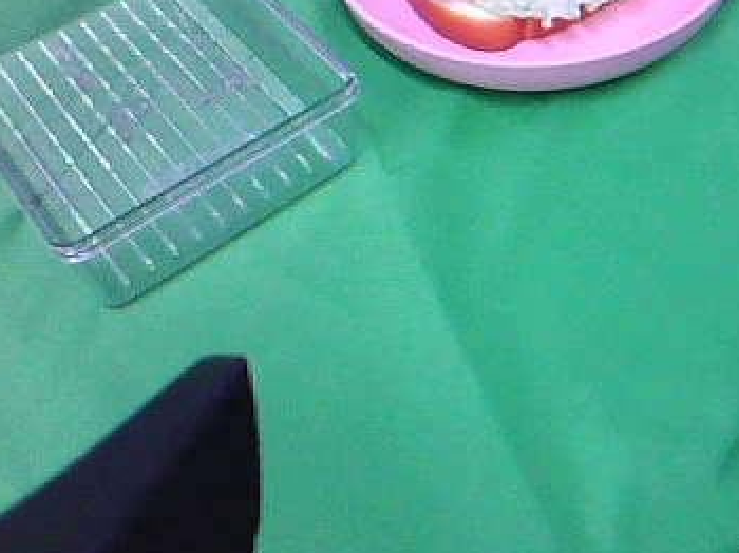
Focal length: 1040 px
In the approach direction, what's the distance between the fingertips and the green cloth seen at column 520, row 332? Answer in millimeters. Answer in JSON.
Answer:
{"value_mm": 253}
